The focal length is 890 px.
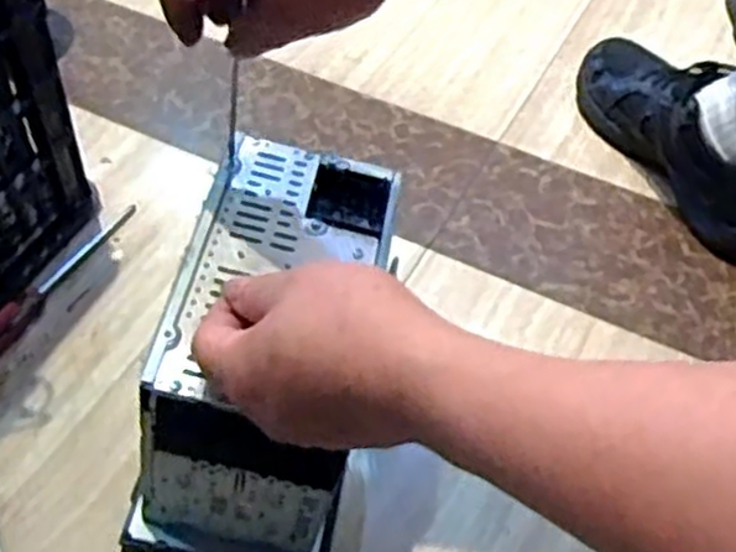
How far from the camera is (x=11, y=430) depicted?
633 mm

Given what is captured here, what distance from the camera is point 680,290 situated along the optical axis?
724mm

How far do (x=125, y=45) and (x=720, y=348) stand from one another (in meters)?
0.647

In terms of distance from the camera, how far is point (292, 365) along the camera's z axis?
33.9cm

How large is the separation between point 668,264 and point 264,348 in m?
0.492

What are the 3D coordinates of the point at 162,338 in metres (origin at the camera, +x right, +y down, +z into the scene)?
(-0.099, 0.030, 0.430)

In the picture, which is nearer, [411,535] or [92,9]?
[411,535]

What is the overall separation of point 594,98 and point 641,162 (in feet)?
0.245

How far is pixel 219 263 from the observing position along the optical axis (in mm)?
465

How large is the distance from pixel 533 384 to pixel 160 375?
0.201m

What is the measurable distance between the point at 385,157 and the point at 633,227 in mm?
228

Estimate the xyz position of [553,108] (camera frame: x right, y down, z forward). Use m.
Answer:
(0.181, -0.164, 0.871)

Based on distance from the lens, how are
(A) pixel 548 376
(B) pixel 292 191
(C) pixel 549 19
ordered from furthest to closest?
1. (C) pixel 549 19
2. (B) pixel 292 191
3. (A) pixel 548 376

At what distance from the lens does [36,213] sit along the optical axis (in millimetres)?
725

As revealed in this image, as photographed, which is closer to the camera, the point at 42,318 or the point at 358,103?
the point at 42,318

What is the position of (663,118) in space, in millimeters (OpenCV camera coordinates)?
(248, -132, 747)

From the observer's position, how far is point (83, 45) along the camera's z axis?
92.5cm

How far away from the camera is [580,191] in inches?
31.26

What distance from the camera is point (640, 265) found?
0.740 meters

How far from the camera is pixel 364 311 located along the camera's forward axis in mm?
335

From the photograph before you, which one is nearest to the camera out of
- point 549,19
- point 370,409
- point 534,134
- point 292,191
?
point 370,409

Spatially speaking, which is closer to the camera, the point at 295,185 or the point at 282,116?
the point at 295,185

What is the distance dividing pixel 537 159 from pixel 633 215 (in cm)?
10.4
